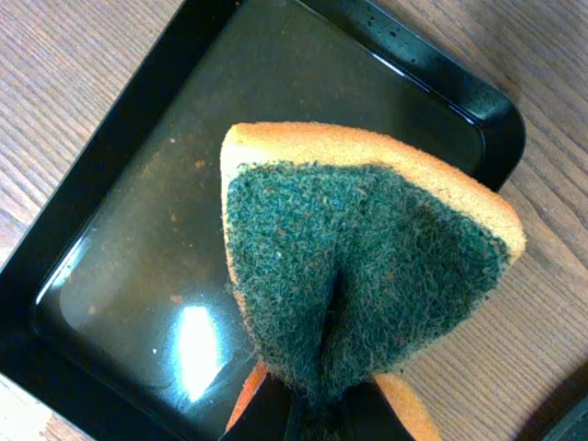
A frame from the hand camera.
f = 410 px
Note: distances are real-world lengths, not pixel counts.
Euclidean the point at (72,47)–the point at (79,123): 1.9 in
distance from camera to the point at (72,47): 10.5 in
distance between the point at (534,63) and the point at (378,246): 9.2 in
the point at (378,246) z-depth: 2.8 in
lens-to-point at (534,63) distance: 9.4 in
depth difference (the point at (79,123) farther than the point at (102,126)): 1.8 in
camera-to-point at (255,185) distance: 2.6 in
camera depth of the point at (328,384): 2.9 in
